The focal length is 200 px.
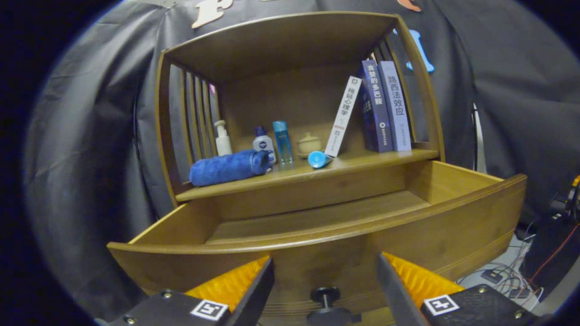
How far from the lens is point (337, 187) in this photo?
17.94 inches

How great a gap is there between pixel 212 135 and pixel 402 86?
0.56m

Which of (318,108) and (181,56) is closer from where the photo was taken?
(181,56)

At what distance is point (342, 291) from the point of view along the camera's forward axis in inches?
5.62

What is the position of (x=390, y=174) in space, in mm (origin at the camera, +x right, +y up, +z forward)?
(238, -28, 441)

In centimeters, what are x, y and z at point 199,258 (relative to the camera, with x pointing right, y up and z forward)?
(-8.5, -9.2, 14.8)

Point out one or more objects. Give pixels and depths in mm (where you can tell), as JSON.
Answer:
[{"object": "small pale lidded pot", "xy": [308, 143], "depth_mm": 577}, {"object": "wooden cabinet", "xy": [295, 44], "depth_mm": 475}, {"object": "white pump bottle", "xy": [222, 139], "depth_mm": 604}, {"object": "white book", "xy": [343, 116], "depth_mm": 497}, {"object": "clear blue bottle", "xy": [282, 142]}, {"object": "countertop", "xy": [357, 164], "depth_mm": 340}]

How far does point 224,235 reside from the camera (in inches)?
16.29

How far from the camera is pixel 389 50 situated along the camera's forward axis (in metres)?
0.40

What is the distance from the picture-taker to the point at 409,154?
0.34 metres

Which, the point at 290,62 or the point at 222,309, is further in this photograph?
the point at 290,62

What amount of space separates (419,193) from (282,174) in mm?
303

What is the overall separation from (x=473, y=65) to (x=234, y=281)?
1.38m

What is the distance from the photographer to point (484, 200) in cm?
12.5

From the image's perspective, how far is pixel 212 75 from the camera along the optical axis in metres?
0.58

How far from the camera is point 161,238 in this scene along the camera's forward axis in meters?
0.25

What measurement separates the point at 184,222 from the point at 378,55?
2.236ft

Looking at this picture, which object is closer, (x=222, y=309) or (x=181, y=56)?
(x=222, y=309)
